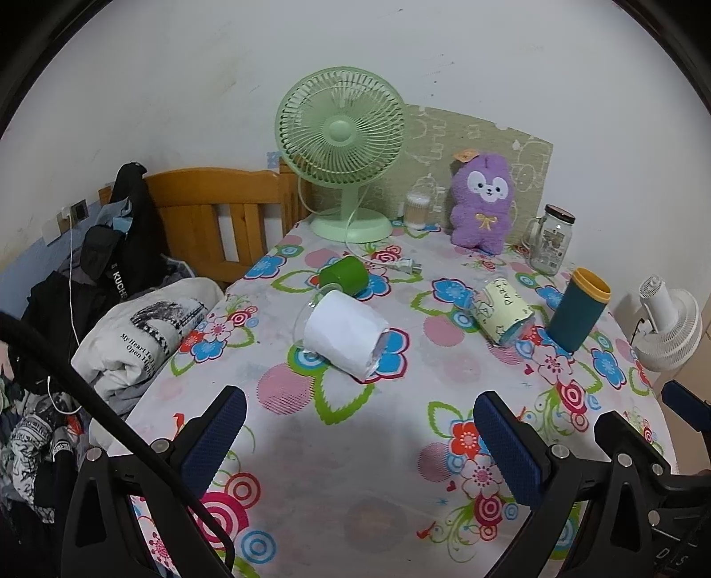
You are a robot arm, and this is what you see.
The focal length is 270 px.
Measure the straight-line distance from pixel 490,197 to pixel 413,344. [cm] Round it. About 38 cm
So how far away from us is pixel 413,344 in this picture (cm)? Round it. About 31 cm
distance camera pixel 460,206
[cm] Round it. About 52 cm
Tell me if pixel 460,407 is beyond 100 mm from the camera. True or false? True
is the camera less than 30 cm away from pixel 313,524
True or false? True
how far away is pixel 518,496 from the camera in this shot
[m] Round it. About 0.06 m
